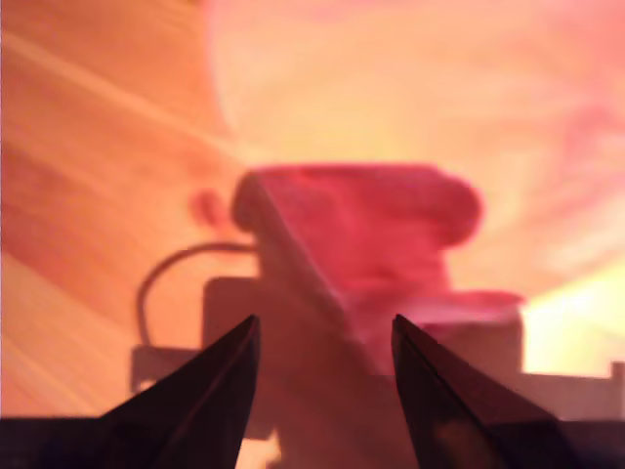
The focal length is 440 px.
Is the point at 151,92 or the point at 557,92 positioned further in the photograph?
the point at 151,92

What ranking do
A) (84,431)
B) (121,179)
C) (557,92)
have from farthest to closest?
(121,179) → (557,92) → (84,431)

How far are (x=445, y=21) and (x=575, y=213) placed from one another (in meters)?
0.09

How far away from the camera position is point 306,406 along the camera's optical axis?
174 millimetres

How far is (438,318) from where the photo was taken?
16.5 centimetres

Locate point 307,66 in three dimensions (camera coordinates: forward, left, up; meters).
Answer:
(0.184, 0.005, 0.069)

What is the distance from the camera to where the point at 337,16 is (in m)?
0.18

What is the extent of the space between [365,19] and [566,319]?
13.6cm

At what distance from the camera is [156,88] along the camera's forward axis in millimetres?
200

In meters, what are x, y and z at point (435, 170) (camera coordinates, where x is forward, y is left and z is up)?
(0.169, -0.044, 0.024)

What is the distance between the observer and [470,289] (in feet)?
0.54

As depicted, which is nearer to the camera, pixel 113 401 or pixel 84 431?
pixel 84 431

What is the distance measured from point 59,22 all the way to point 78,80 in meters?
0.03

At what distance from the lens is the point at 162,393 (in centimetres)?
8.7

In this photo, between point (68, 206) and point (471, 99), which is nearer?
point (471, 99)

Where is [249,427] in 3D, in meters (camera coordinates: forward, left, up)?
(0.177, 0.027, -0.077)

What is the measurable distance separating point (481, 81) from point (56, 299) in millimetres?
204

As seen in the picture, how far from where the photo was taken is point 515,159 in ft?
0.53

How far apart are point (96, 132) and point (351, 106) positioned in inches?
4.66

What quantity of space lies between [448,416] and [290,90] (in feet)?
0.46

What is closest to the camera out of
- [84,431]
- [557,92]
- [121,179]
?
[84,431]

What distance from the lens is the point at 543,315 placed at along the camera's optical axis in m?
0.16

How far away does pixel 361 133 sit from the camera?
6.93 inches
